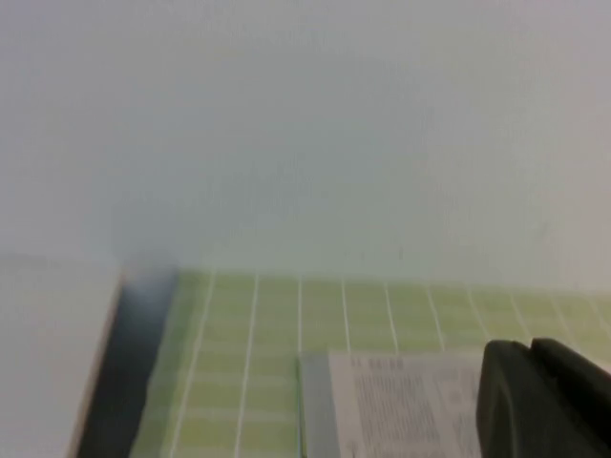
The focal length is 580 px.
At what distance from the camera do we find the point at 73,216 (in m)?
0.60

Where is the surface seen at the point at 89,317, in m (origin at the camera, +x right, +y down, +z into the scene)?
(-0.220, 0.077, 0.599)

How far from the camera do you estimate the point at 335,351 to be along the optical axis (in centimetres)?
55.8

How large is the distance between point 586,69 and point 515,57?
0.223 ft

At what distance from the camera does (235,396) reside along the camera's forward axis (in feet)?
1.66

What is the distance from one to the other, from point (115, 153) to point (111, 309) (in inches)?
6.72

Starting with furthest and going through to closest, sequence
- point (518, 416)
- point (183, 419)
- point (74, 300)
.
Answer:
point (74, 300)
point (183, 419)
point (518, 416)

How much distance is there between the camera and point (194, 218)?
1.979 ft

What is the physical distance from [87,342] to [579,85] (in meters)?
0.52

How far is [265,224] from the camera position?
0.61 m

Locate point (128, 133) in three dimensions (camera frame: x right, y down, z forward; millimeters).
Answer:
(-163, -102, 544)

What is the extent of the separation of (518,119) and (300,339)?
296 millimetres

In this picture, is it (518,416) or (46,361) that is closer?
(518,416)

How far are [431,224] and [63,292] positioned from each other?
0.40 metres

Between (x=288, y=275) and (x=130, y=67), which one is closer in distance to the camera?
(x=130, y=67)

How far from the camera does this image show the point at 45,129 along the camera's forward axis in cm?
54.0

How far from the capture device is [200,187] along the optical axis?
1.904 feet

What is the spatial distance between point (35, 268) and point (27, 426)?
0.22 meters

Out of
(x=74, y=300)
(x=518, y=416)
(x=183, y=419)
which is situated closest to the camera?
(x=518, y=416)

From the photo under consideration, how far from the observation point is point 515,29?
50.3 cm

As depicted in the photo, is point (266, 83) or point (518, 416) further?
point (266, 83)

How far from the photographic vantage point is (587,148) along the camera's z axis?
56.8cm

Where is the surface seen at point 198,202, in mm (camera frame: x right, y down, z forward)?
(-107, -41, 591)
